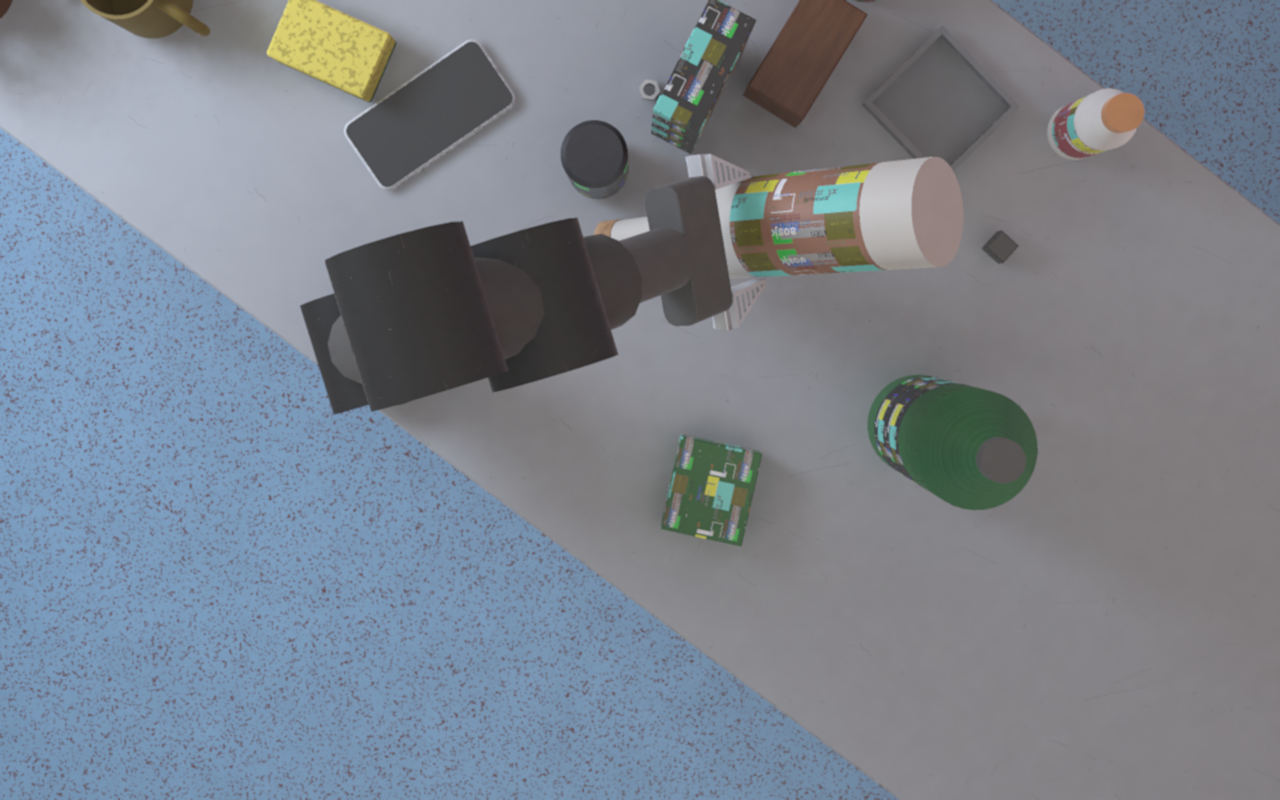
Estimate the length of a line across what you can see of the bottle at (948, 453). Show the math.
Physical size ≈ 8.3 cm
Endpoints: (938, 496), (965, 384)
Size in the image = √((965 - 938)² + (496 - 384)²) = 115 px
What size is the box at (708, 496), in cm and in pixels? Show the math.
Physical size ≈ 8.5 cm
Endpoints: (700, 537), (721, 442)
Size in the image = √((721 - 700)² + (537 - 442)²) = 97 px
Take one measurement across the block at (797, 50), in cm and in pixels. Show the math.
Physical size ≈ 5.3 cm
Endpoints: (777, 38), (832, 71)
Size in the image = √((832 - 777)² + (71 - 38)²) = 64 px
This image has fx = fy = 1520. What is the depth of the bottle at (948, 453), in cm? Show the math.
Depth = focal length × physical size / size in the image = 1520 × 8.3 / 115 = 109.7 cm
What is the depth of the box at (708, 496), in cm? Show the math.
Depth = focal length × physical size / size in the image = 1520 × 8.5 / 97 = 133.2 cm
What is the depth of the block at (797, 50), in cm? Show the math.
Depth = focal length × physical size / size in the image = 1520 × 5.3 / 64 = 125.9 cm
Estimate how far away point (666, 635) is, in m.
2.012
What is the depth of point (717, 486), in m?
1.305
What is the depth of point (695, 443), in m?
1.302
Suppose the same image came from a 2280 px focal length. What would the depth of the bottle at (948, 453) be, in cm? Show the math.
Depth = focal length × physical size / size in the image = 2280 × 8.3 / 115 = 164.6 cm
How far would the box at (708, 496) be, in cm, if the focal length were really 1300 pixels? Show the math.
Depth = focal length × physical size / size in the image = 1300 × 8.5 / 97 = 113.9 cm
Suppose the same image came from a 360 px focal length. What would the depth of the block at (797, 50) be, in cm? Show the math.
Depth = focal length × physical size / size in the image = 360 × 5.3 / 64 = 29.8 cm
